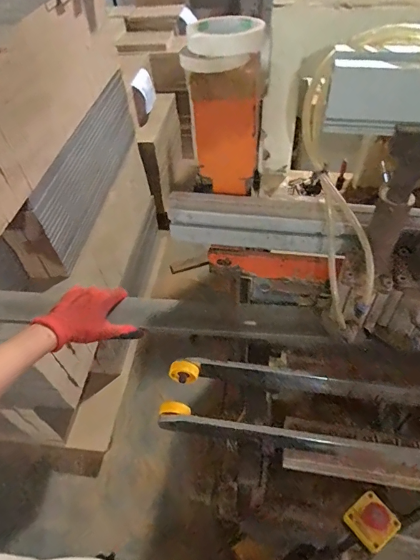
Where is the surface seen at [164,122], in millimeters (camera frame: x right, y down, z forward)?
(-239, -828, 2042)

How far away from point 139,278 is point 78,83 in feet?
3.804

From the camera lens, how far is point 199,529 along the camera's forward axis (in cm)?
124.9

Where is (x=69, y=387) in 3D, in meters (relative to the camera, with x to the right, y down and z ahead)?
(-0.429, 0.326, 1.181)

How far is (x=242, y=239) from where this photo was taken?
0.590 metres

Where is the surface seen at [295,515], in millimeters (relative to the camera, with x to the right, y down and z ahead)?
(261, 715, 1178)

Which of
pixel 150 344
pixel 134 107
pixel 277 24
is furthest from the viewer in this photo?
pixel 134 107

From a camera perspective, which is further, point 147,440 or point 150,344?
point 150,344

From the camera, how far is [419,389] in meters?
0.599

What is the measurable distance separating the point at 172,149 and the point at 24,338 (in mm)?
1780

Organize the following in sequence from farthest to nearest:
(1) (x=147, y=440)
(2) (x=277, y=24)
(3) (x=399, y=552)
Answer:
(1) (x=147, y=440) → (3) (x=399, y=552) → (2) (x=277, y=24)

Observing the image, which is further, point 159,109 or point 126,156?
point 159,109

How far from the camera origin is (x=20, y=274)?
3.596ft

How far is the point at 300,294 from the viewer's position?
26.37 inches

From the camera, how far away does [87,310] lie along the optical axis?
2.115 ft

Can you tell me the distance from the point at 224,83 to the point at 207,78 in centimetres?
2.0

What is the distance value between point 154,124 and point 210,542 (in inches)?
73.86

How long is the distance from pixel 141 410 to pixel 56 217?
2.913 ft

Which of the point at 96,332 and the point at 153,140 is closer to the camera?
the point at 96,332

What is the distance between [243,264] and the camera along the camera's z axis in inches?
24.59

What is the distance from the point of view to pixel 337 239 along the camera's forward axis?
561 millimetres

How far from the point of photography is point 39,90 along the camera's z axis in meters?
0.993

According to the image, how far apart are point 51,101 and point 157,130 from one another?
3.449 feet
